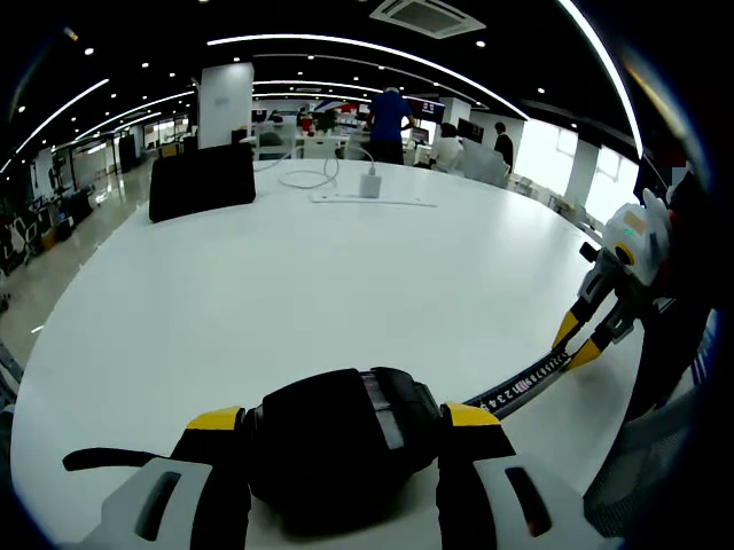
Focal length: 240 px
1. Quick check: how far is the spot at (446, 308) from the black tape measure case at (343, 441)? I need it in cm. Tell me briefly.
Estimated: 21.1 cm.
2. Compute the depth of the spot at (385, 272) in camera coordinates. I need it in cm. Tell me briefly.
28.5 cm.
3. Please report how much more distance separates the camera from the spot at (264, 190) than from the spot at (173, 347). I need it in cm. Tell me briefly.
Looks like 34.1 cm.
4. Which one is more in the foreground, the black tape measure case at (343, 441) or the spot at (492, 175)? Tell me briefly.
Going with the black tape measure case at (343, 441).
